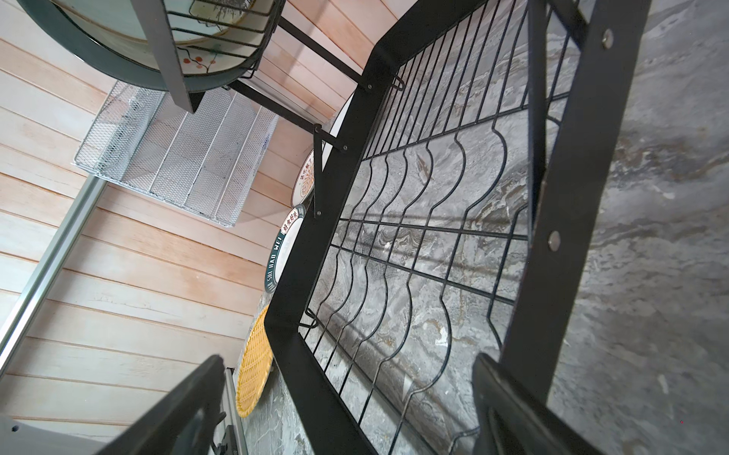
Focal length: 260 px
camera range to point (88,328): 57.4 cm
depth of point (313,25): 54.0 cm
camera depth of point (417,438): 18.2 cm
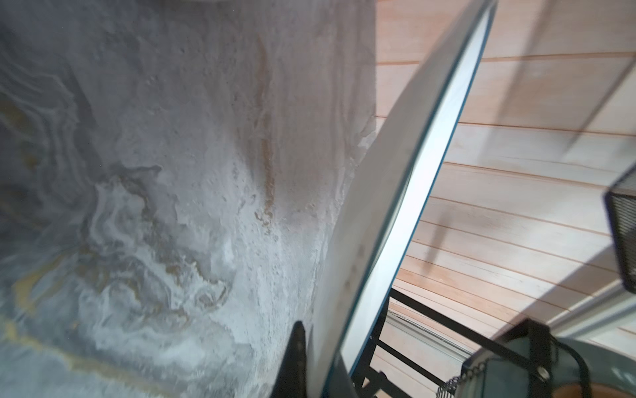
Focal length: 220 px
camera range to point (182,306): 13.2 cm
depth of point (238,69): 12.3 cm
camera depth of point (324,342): 7.1 cm
